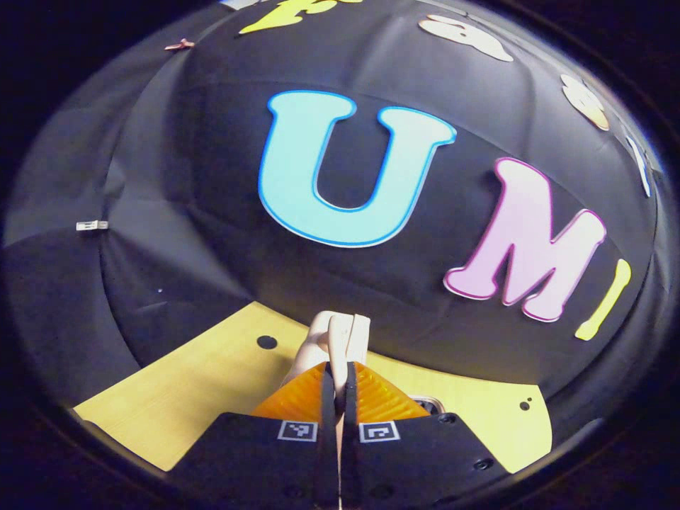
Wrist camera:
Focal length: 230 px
- Does the camera see point (370, 226) from a shorter distance than point (399, 321)?
- yes
- Checking: how far is point (380, 347) from point (353, 262)?
- roughly 28.1 cm
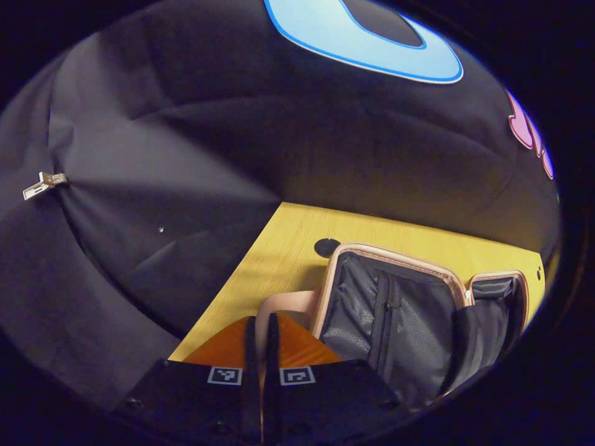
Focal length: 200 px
- Does the camera see point (370, 243) from a shorter distance than point (318, 266)?
- no
- Checking: how far is point (318, 266) from point (248, 210)?
- roughly 20.2 cm
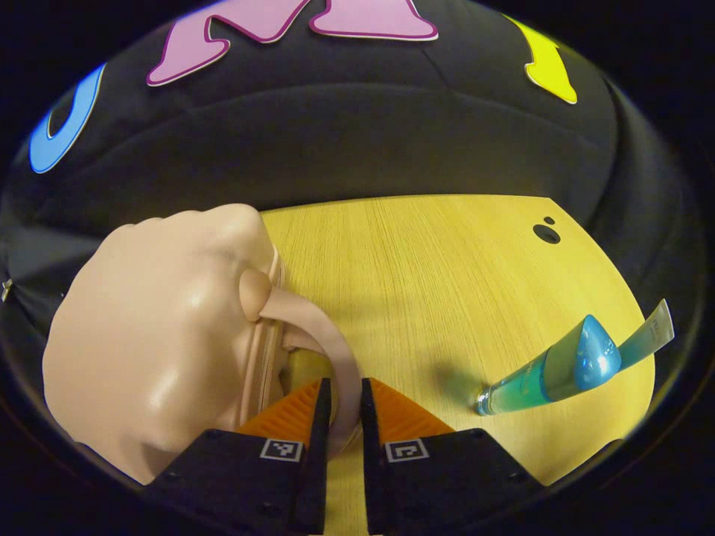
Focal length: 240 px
- Does the camera see the bench at (421, 269) from a shorter distance than point (380, 215)?
- yes
- Checking: how far is point (380, 215) from the bench at (421, 269)?
- roughly 14.4 cm
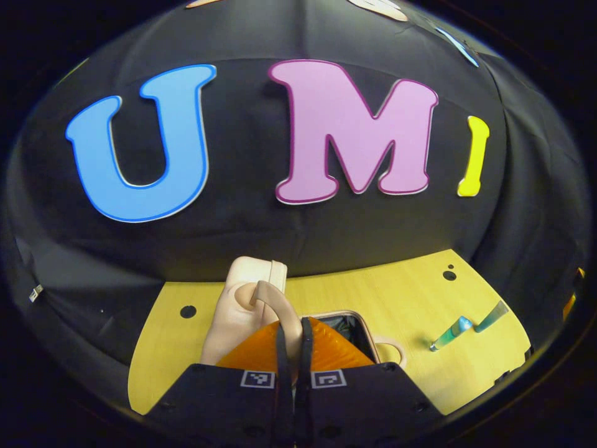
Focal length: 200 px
- Does the camera see the yellow wooden table at (401, 293) from a shorter distance than point (265, 205)?
- no
- Checking: how far is point (238, 228) from the yellow wooden table at (401, 293)?
- roughly 51.7 cm
